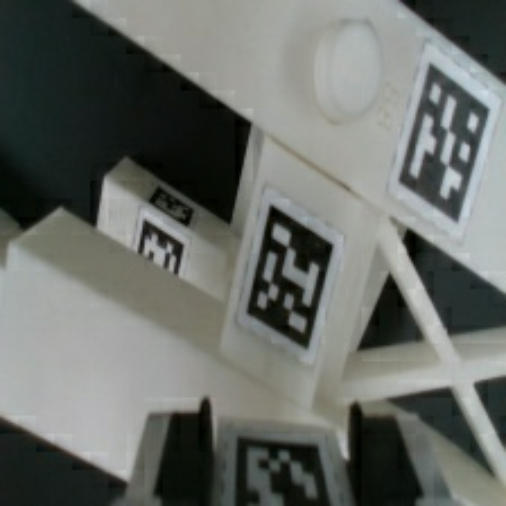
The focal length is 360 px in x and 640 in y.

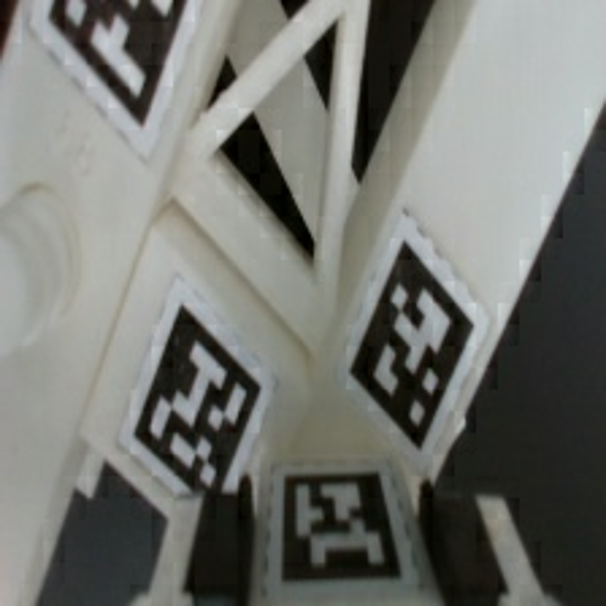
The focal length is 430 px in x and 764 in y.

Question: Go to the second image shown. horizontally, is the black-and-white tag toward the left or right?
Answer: Left.

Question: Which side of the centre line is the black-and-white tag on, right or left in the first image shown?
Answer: Right.

